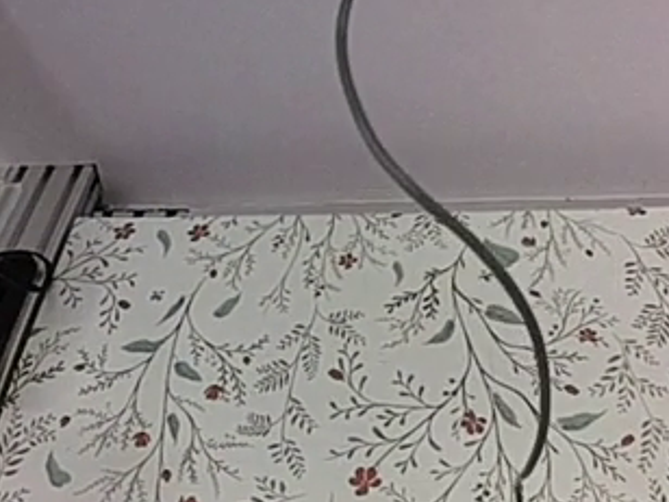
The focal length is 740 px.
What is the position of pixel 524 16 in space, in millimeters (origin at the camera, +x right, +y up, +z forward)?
(142, 176, 525)

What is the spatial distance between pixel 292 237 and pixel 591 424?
26.3 centimetres

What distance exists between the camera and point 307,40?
554 mm

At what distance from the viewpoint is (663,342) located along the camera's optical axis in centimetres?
46.9

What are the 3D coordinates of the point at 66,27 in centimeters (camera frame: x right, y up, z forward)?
(-22.1, 17.7, 55.8)

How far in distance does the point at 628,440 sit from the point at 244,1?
1.345 ft

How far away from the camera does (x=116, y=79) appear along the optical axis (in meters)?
0.591

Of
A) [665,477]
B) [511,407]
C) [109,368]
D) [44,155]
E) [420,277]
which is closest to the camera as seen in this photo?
[665,477]

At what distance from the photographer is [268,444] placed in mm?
443

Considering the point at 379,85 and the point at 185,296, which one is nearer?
the point at 185,296

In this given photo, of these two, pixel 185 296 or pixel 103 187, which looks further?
pixel 103 187

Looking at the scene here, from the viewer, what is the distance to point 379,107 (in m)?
0.593

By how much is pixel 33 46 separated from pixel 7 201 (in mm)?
141

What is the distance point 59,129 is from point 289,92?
218mm

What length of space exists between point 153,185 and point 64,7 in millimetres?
188

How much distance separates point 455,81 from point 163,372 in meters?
0.313

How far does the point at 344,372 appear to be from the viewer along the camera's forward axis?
1.563ft

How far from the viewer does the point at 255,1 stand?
0.535 metres

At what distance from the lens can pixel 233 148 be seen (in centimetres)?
63.3

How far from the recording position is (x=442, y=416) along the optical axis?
1.471 feet

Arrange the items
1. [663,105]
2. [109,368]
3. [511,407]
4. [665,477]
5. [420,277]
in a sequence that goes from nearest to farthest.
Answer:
[665,477] < [511,407] < [109,368] < [420,277] < [663,105]

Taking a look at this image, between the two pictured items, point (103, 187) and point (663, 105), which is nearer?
point (663, 105)

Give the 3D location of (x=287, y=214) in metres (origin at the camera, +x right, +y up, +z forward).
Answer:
(-0.038, 0.030, 0.607)
